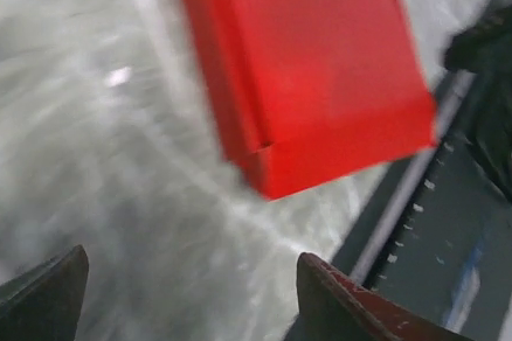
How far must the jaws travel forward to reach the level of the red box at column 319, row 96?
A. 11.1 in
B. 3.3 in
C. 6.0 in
B.
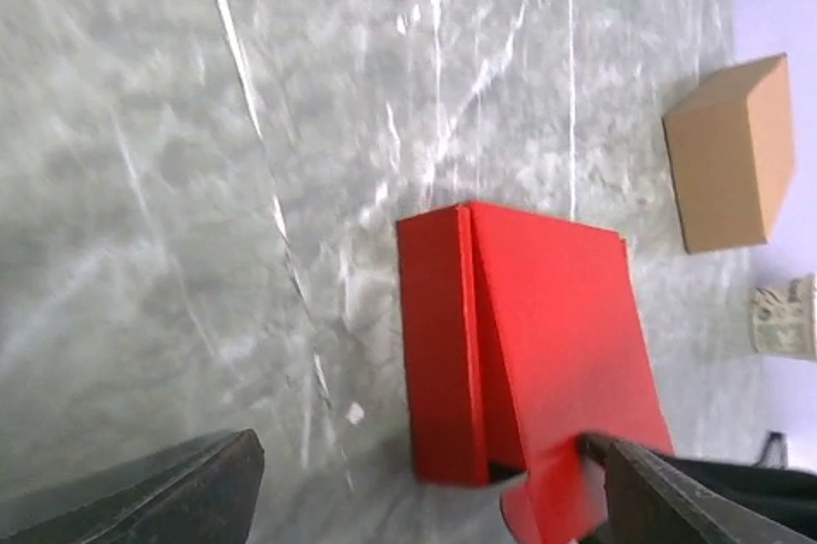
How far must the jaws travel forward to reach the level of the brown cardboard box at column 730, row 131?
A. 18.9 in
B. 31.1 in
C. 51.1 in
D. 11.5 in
D.
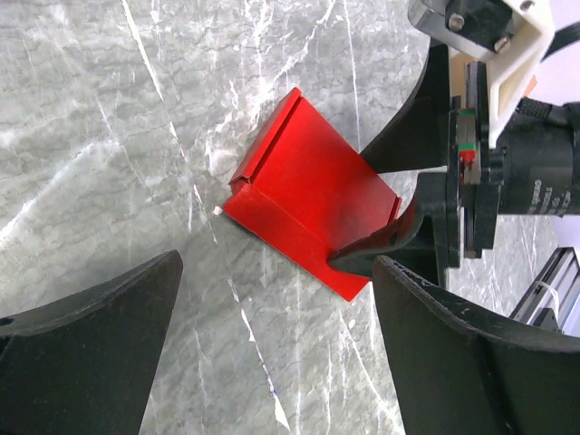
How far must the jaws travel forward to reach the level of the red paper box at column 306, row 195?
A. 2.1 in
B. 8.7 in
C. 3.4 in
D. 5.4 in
C.
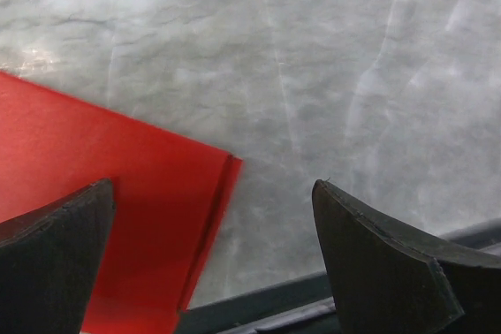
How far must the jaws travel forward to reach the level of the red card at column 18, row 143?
0.4 in
